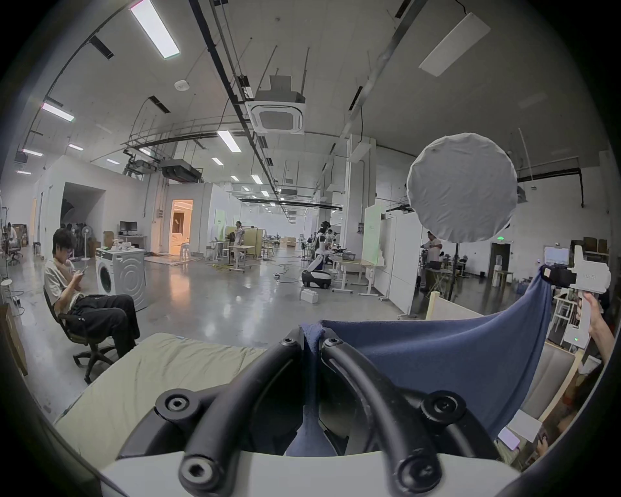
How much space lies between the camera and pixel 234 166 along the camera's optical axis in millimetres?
6884

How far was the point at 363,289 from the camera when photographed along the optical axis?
4.409 metres

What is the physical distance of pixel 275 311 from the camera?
277.8 cm

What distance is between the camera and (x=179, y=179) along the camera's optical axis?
5.509m

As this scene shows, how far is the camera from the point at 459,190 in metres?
0.907

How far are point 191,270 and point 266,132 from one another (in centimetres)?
414.7

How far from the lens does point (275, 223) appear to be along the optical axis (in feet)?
23.587

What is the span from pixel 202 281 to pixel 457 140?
4.712 meters

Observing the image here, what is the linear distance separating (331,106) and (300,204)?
12.696ft

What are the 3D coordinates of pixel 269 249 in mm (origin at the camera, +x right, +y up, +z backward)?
(-1563, -23, -6926)

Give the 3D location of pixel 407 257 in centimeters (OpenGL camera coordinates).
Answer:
(169.4, -14.6, -294.5)

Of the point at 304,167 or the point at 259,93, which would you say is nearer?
the point at 259,93

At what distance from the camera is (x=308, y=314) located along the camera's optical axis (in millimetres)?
2789

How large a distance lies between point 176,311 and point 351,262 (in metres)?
3.565

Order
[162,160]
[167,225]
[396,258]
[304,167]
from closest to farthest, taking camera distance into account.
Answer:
[396,258]
[162,160]
[167,225]
[304,167]

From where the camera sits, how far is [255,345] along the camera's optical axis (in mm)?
1790

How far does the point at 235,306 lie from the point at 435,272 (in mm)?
4464

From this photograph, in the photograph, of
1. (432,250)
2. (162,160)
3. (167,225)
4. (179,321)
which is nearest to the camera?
(179,321)

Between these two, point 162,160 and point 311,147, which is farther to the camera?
point 311,147

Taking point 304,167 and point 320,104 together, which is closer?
point 320,104

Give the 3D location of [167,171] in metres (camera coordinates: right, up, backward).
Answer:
(-5.149, 2.786, -4.942)

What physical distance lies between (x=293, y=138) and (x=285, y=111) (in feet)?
13.916

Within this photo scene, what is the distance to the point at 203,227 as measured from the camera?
240.98 inches
